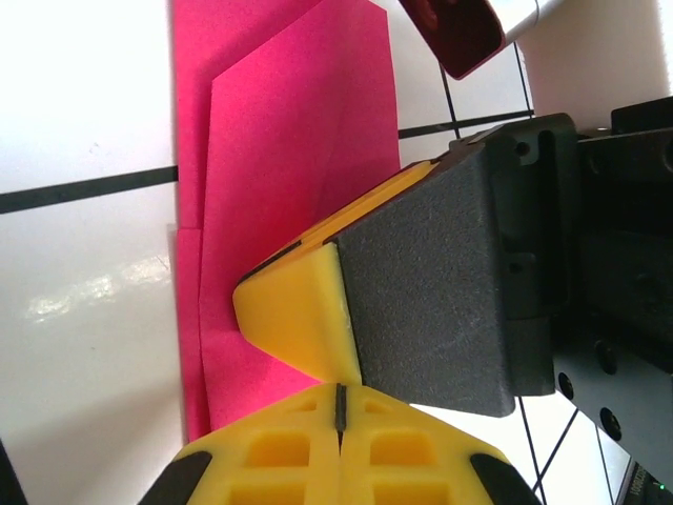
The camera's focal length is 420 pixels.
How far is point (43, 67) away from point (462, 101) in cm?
18.3 cm
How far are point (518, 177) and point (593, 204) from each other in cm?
1.6 cm
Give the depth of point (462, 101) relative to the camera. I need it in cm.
21.3 cm
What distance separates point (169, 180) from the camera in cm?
10.6 cm
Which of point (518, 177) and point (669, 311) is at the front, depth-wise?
Point (669, 311)
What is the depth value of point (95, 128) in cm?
9.5 cm
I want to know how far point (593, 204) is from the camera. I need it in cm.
8.8 cm
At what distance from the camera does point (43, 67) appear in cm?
8.9 cm
